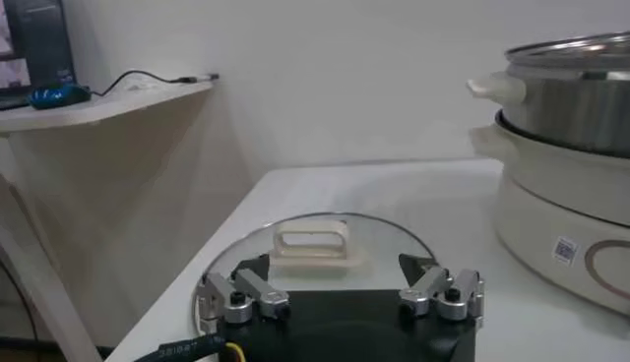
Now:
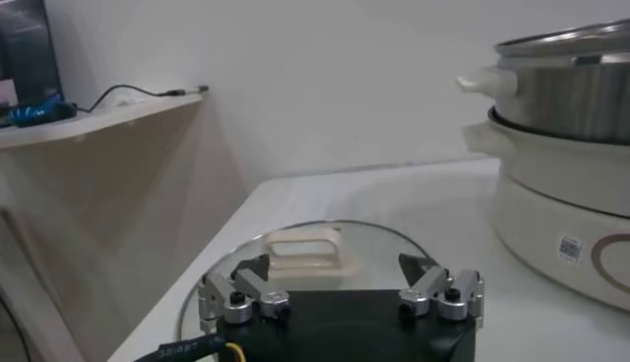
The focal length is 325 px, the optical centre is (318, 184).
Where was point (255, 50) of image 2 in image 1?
[267, 41]
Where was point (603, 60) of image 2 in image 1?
[609, 77]
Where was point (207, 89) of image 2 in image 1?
[217, 77]
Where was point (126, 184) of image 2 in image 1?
[134, 167]
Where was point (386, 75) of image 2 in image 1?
[396, 71]
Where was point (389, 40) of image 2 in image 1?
[400, 37]
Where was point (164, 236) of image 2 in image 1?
[170, 220]
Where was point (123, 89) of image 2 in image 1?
[136, 74]
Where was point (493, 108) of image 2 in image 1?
[500, 112]
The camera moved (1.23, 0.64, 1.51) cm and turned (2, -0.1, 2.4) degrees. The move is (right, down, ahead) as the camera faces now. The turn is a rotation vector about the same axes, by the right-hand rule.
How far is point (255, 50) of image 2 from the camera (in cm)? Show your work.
In image 1: (267, 41)
Lens distortion: small
Without the rotation = (267, 41) rotated by (-2, 0.1, -2.4) degrees = (263, 57)
Shift in x = 263 - 255 = 8 px, too small to triangulate
Depth by eye: about 64.0 cm
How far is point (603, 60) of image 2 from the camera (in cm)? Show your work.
In image 1: (609, 77)
Lens distortion: small
Without the rotation = (609, 77) rotated by (-2, 0.1, -2.4) degrees = (602, 77)
Shift in y = 77 - 60 = 17 px
Pixels from centre = 77 - 184 = -107 px
Depth = (focal length * move down - pixels from centre * move ahead) / shift = (325 * 0.64 - (-107) * 1.51) / 17 = (208 - (-161.57)) / 17 = 369.57 / 17 = 21.7 cm
